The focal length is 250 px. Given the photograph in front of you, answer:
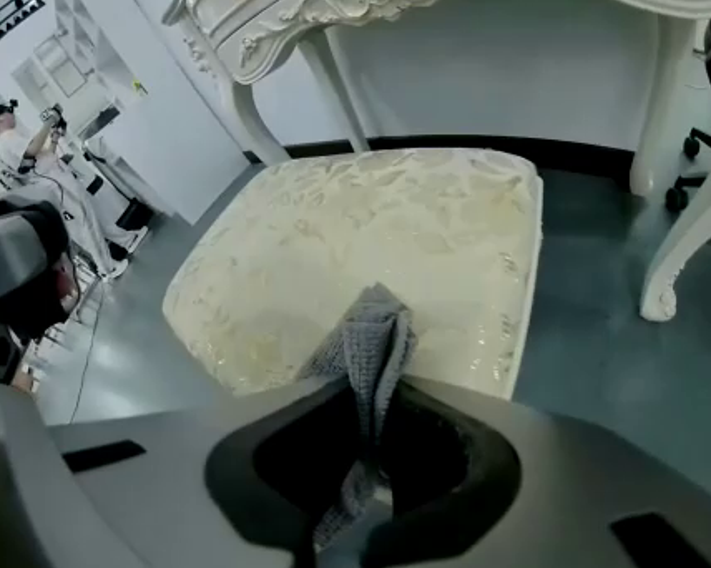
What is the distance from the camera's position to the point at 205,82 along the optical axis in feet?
3.363

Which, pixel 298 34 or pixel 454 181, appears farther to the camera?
pixel 298 34

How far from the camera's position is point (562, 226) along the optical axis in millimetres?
508

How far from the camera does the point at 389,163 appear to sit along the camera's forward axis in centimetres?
19.3

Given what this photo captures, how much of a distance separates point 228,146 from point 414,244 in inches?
68.41

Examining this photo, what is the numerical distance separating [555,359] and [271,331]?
0.534 meters

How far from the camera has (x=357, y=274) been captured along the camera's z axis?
0.152 meters

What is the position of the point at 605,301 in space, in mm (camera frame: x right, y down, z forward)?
(535, 57, 399)

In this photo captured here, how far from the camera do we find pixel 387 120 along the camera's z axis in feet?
2.526

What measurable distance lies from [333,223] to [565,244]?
2.005 ft

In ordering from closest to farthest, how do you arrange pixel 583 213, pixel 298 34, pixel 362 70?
pixel 298 34 → pixel 583 213 → pixel 362 70

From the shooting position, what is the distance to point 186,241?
4.484ft

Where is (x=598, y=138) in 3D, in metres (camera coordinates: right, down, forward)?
(0.650, -0.369, 0.423)

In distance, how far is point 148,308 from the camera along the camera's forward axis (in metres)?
1.229

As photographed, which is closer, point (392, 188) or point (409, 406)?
point (409, 406)

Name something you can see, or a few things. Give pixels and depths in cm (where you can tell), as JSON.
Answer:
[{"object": "seat", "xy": [362, 244], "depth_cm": 16.0}, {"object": "grey knitted cloth", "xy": [372, 349]}]

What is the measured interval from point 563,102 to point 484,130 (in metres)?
0.247

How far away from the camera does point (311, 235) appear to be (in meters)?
0.186
